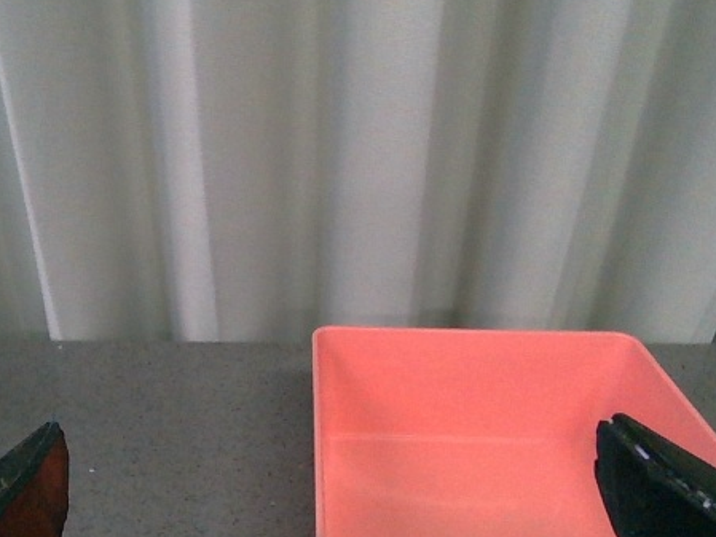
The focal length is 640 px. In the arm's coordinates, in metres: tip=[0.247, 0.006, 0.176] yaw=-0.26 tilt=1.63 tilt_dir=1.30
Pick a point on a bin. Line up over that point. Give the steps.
Bin: pixel (476, 509)
Where the gripper would land: below the image
Gap right in the image ≈ 0.142 m
Gap up in the image ≈ 0.267 m
Image right, in the arm's axes = (cos(yaw), sin(yaw)) = (cos(-0.26), sin(-0.26)) = (0.966, -0.257)
Image up, in the arm's axes = (-sin(yaw), cos(yaw)) = (0.257, 0.966)
Move = gap right × image right + gap up × image up = 0.142 × (0.966, -0.257) + 0.267 × (0.257, 0.966) = (0.206, 0.221) m
Target = tip + move = (0.247, 0.006) + (0.206, 0.221) = (0.453, 0.227) m
Distance to move = √(0.206² + 0.221²) = 0.302 m
Lined up already (within 0.02 m)? 0.302 ≥ 0.02, so no
